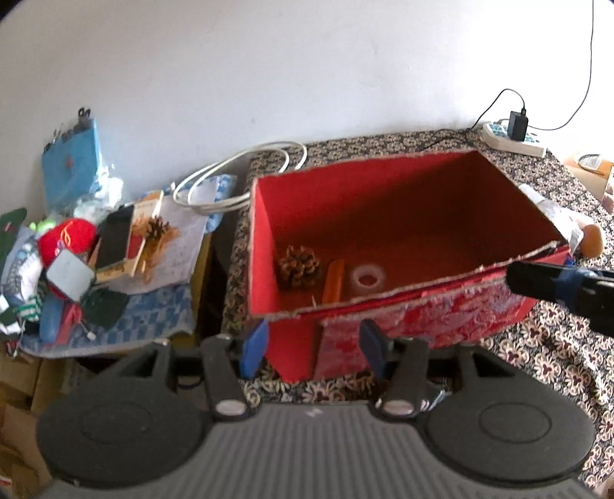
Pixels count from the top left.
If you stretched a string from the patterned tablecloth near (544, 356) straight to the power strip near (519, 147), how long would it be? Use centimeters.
Straight line: 51.1cm.

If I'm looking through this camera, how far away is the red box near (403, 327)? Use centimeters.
The red box near (403, 327) sits about 21.0cm away.

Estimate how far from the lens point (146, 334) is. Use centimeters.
Estimated at 35.1cm.

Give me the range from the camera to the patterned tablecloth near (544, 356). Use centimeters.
The camera is 24.4cm from the patterned tablecloth near (544, 356).

